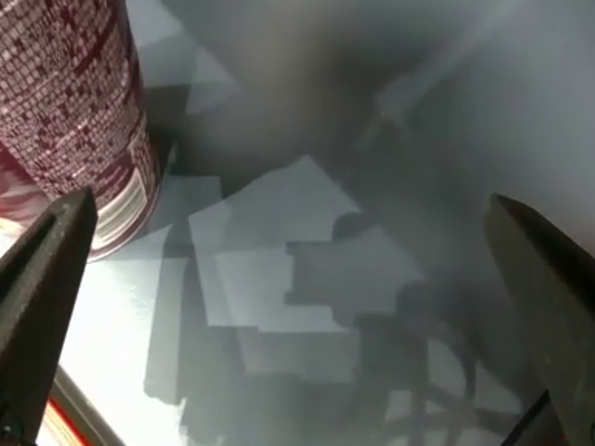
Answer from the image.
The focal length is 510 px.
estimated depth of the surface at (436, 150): 21.6 cm
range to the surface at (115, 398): 16.7 cm
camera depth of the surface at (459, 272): 20.2 cm
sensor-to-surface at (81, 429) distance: 16.6 cm
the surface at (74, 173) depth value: 12.1 cm
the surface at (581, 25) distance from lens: 24.9 cm
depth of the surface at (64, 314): 9.8 cm
